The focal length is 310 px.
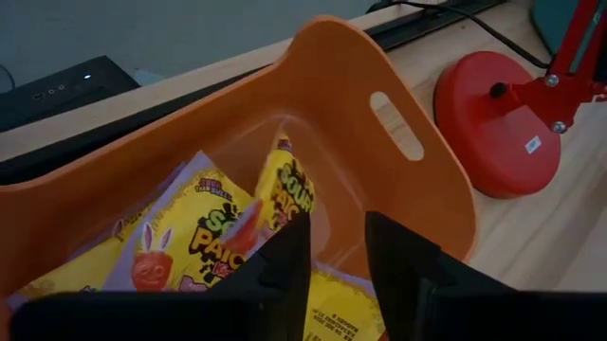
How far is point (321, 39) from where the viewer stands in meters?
0.162

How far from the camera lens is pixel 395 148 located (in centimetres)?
18.7

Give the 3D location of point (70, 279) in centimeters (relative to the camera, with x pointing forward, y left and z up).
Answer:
(12.5, 9.6, -4.4)

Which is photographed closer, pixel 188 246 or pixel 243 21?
pixel 188 246

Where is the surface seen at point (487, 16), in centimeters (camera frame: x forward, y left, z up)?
(36.3, -21.8, 18.7)

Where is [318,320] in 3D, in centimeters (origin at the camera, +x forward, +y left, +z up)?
(14.1, -0.6, -6.8)

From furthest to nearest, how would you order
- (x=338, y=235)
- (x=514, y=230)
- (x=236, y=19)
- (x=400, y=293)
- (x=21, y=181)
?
(x=236, y=19), (x=514, y=230), (x=338, y=235), (x=21, y=181), (x=400, y=293)

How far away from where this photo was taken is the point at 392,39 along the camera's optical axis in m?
0.266

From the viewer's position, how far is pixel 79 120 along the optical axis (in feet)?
0.550

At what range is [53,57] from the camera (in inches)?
35.92

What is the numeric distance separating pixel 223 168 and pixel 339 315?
4.29 inches

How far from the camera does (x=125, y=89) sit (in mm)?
521

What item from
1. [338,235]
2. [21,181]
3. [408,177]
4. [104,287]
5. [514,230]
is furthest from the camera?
[514,230]

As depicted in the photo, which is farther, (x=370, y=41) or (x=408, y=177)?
(x=408, y=177)

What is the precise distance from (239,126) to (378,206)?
11.1 centimetres

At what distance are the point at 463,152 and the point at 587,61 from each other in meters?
0.101

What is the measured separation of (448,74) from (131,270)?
293 millimetres

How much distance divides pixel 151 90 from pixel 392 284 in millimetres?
179

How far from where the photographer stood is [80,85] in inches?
19.64

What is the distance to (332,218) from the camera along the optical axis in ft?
0.711

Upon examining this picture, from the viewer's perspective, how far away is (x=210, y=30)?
1.130 m

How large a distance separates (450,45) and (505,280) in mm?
237
